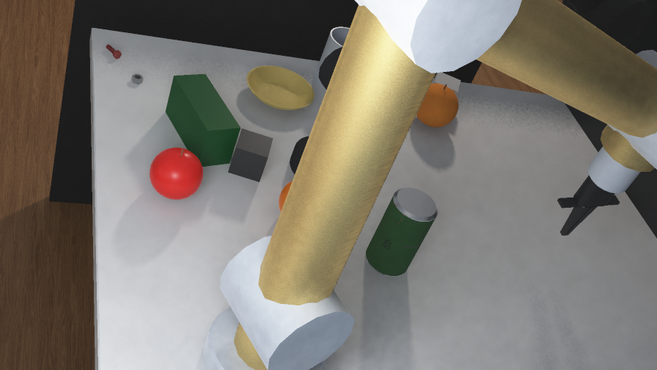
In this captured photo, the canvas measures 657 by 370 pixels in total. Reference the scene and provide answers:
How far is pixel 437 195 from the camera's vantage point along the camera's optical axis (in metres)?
1.352

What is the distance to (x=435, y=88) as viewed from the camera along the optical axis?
4.807 feet

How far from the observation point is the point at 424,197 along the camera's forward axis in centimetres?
113.1

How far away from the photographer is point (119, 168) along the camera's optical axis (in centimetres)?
116.1

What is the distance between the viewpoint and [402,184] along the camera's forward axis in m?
1.345

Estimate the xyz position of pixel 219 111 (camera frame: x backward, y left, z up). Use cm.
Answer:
(-121.4, 16.3, 10.9)

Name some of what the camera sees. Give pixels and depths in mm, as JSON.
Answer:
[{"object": "can", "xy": [401, 231], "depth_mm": 1112}, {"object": "cube", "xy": [251, 155], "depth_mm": 1205}, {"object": "bowl", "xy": [280, 87], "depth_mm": 1437}, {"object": "block", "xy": [202, 119], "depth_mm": 1188}]

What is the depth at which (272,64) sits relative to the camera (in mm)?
1491

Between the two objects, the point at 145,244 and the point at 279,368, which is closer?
the point at 279,368

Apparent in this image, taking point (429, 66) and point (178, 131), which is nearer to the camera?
point (429, 66)

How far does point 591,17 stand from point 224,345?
2.043 feet

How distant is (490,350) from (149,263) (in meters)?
0.479

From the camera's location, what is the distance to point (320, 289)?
0.847 meters

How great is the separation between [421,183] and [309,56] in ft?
2.338

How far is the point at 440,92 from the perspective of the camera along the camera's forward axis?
1.458 meters

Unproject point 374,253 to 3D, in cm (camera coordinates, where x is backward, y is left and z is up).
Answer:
(-115.8, -6.6, -9.8)

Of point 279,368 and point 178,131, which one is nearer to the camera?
point 279,368

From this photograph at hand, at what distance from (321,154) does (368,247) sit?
0.455 meters
